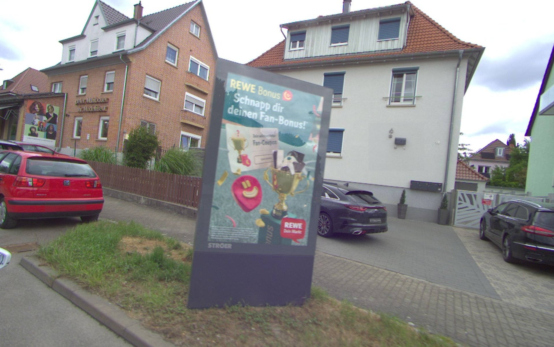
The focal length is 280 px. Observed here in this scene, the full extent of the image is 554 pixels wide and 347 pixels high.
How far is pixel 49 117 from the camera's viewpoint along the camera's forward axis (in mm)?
22297

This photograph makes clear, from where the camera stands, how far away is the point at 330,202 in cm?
749

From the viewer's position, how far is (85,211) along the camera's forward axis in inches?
232

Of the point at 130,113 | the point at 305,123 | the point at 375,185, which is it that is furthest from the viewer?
the point at 130,113

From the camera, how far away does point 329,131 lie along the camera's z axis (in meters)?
3.39

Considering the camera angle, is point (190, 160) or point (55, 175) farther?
point (190, 160)

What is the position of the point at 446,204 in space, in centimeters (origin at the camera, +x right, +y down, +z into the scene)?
(703, 91, 1191)

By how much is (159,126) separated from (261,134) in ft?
66.2

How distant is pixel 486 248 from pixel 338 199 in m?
4.83

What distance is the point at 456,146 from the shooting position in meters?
12.3

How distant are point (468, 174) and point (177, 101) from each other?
75.7 feet

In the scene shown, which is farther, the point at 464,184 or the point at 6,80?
the point at 6,80

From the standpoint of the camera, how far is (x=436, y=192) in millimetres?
12531

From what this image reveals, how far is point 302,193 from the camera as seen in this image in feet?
10.8

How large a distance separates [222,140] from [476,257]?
7437 millimetres

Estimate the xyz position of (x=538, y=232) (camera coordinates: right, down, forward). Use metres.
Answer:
(5.69, 1.07, 6.21)

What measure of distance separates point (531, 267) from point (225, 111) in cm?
807

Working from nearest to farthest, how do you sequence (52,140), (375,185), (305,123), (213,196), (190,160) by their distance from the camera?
(213,196), (305,123), (190,160), (375,185), (52,140)

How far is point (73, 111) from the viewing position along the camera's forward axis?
2222 centimetres

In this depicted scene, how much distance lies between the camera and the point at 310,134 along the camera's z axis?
3294 mm

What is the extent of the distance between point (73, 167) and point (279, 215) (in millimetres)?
6119

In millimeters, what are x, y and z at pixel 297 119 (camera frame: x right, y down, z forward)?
(215, -670, 3227)
